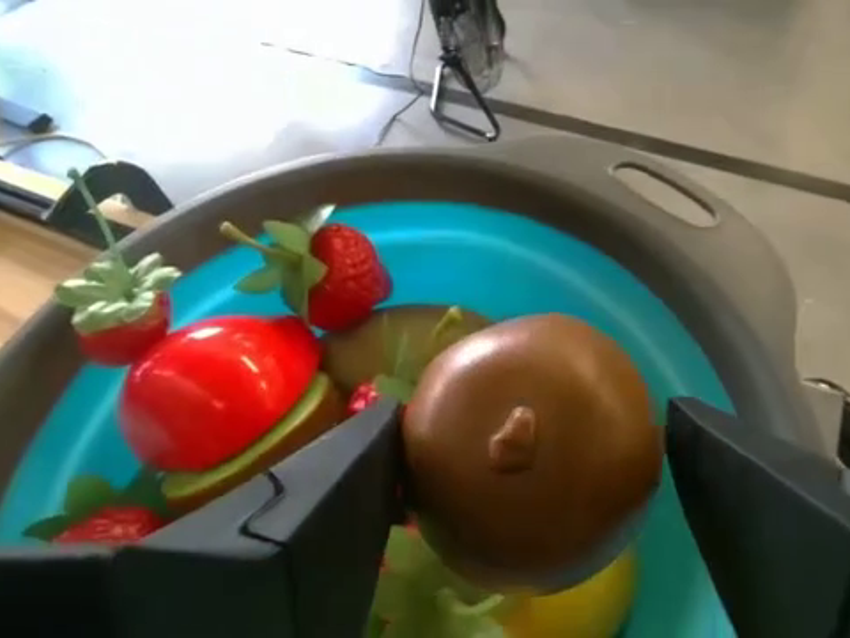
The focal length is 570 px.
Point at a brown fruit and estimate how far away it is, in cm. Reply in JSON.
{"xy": [532, 431], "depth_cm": 8.6}
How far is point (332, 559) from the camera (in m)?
0.069
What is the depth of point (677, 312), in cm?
15.3
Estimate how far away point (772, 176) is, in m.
1.699
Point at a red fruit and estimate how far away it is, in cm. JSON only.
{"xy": [220, 380], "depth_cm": 14.0}
